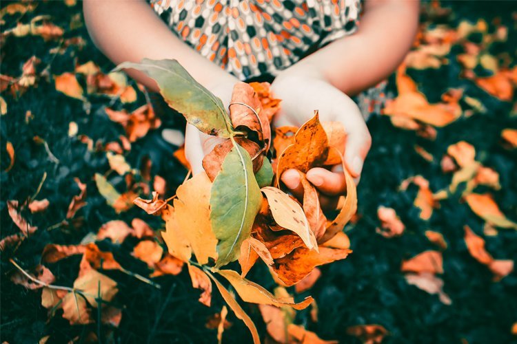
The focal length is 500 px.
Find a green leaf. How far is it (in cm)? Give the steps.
Pixel: (234, 203)
Endpoints: (225, 263), (238, 144)
Size in pixels = √((238 − 225)² + (263 − 144)²) = 120 px
True size ≈ 8.6 cm
Depth = focal length × true size / size in pixels = 500 × 8.6 / 120 = 35.8 cm
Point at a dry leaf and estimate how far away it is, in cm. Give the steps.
Pixel: (289, 215)
Endpoints: (265, 186), (317, 250)
Size in pixels = √((317 − 265)² + (250 − 186)²) = 82 px
True size ≈ 6.1 cm
Depth = focal length × true size / size in pixels = 500 × 6.1 / 82 = 37.2 cm
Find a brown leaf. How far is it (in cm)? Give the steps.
Pixel: (259, 292)
Endpoints: (216, 271), (304, 308)
Size in pixels = √((304 − 216)² + (308 − 271)²) = 95 px
True size ≈ 7.2 cm
Depth = focal length × true size / size in pixels = 500 × 7.2 / 95 = 37.9 cm
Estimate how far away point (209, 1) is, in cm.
55.1
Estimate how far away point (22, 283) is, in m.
0.501
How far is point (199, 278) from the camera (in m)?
0.495
